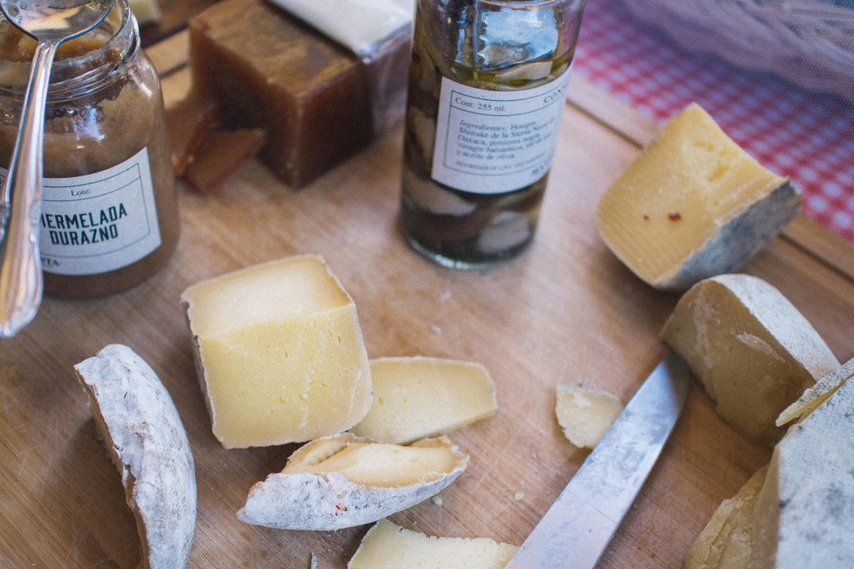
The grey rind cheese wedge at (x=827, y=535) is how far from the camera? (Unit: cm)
About 30.2 centimetres

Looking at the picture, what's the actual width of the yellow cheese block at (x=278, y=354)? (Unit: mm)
About 58 millimetres

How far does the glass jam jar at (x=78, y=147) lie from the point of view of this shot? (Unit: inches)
About 13.7 inches

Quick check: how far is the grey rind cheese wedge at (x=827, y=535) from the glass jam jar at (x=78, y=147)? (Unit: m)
About 0.261 metres

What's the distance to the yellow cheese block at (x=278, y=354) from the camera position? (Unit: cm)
About 35.7 centimetres

